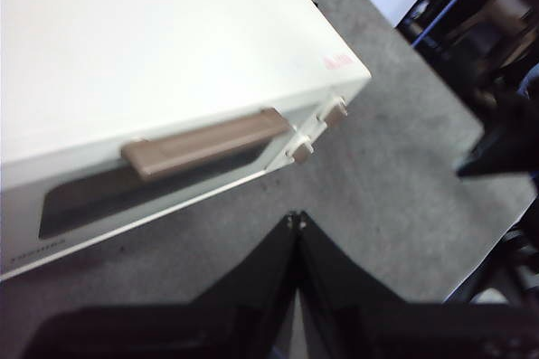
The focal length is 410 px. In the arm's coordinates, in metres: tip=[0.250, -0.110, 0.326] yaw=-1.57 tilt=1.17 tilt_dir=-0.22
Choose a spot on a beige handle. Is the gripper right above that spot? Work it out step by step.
Beige handle: at (156, 159)
Where the gripper would land: (189, 352)
Error right in the image ≈ -0.041 m
Error up in the image ≈ 0.108 m
Image right, in the arm's axes = (cos(yaw), sin(yaw)) = (cos(-1.57), sin(-1.57)) = (0.001, -1.000)
Image up, in the arm's axes = (-sin(yaw), cos(yaw)) = (1.000, 0.001)
Move = error right × image right + error up × image up = -0.041 × (0.001, -1.000) + 0.108 × (1.000, 0.001) = (0.108, 0.041) m
Target = tip + move = (0.250, -0.110) + (0.108, 0.041) = (0.358, -0.069) m
Length of the move = √(0.108² + 0.041²) = 0.116 m
Lined up (within 0.02 m)? 0.116 ≥ 0.02, so no
